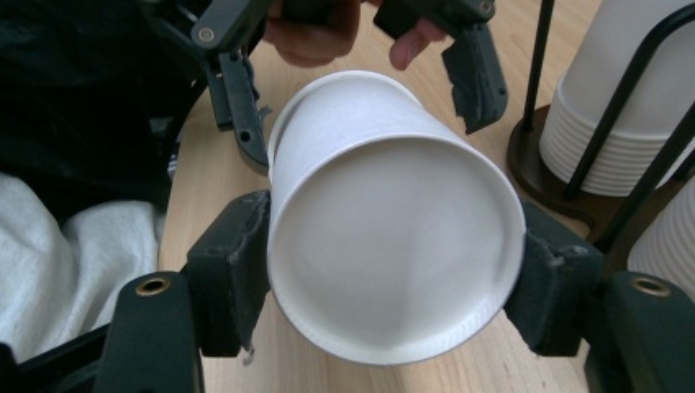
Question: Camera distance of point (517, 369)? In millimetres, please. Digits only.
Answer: 177

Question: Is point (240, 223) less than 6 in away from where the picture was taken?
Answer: yes

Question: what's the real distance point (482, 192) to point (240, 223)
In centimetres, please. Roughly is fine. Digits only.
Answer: 5

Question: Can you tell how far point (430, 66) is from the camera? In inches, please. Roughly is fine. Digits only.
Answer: 14

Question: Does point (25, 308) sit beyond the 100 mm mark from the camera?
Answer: yes

